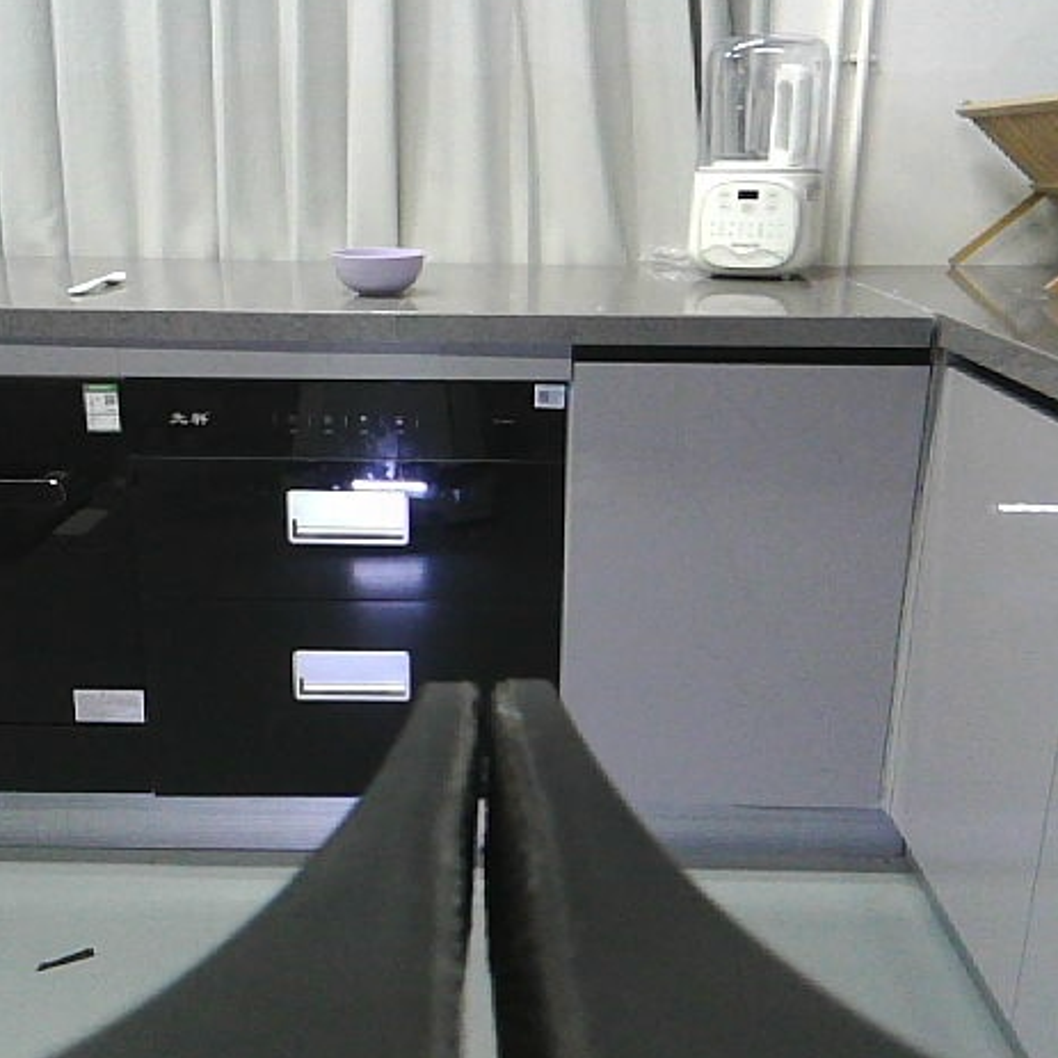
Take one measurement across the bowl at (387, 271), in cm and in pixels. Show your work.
Actual size ≈ 11.5 cm
Endpoints: (337, 271), (421, 271)
Size in the image = 421 - 337 = 84 px
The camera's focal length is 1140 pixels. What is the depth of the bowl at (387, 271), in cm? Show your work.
Distance from the camera = focal length × actual size / size in the image = 1140 × 11.5 / 84 = 156.1 cm
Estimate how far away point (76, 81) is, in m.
1.975
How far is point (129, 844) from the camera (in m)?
1.711
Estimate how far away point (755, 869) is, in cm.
167.8
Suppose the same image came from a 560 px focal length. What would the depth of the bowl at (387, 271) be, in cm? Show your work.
Distance from the camera = focal length × actual size / size in the image = 560 × 11.5 / 84 = 76.7 cm
